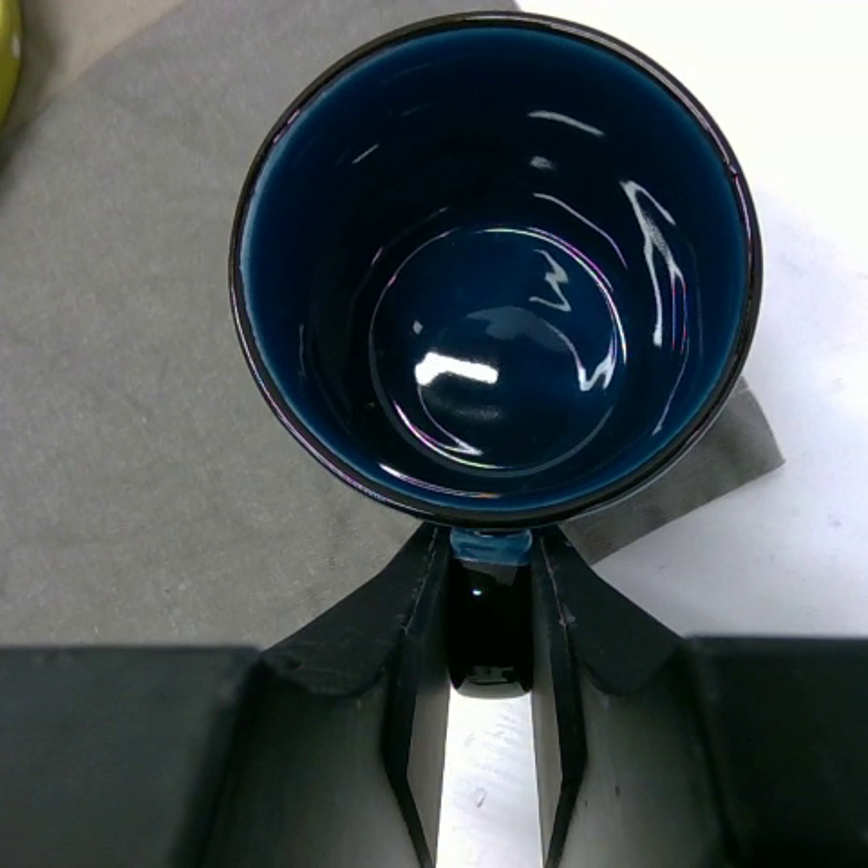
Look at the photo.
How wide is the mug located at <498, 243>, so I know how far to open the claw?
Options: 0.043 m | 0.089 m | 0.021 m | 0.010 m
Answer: 0.089 m
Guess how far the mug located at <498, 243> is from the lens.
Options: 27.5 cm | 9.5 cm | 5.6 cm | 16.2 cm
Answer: 16.2 cm
